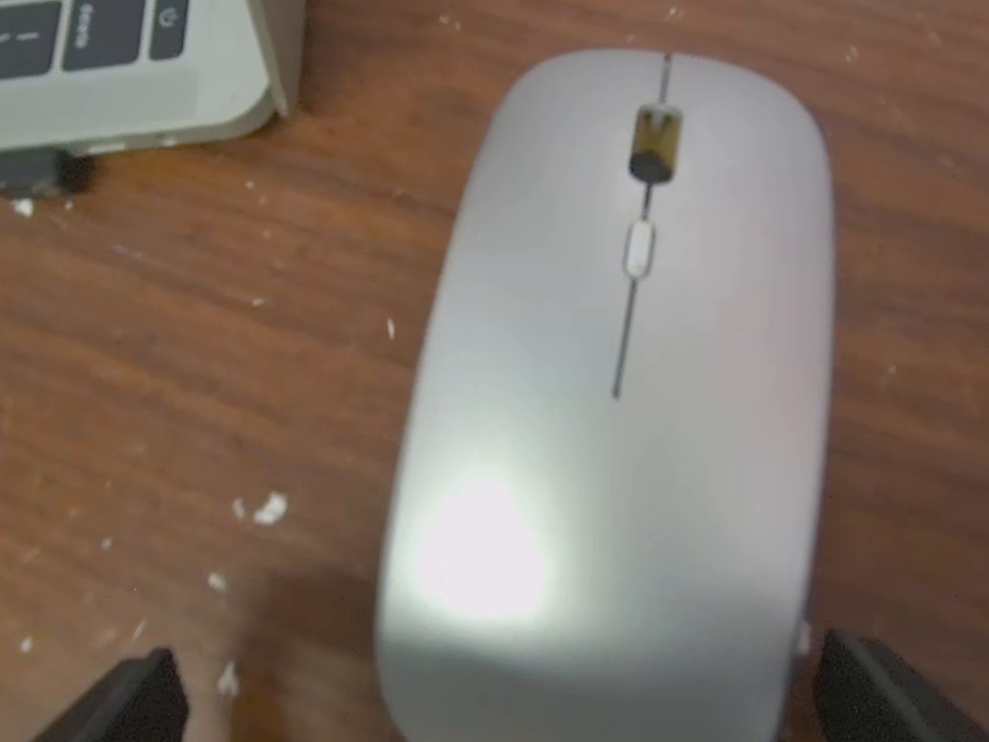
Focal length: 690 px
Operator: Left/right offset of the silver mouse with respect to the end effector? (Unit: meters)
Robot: Around 0.017 m right.
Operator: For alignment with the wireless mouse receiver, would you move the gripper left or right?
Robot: I'm going with left.
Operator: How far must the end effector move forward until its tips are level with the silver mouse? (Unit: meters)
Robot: Around 0.011 m forward.
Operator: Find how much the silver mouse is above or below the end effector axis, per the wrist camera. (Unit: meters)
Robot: Shift 0.031 m up to line up.
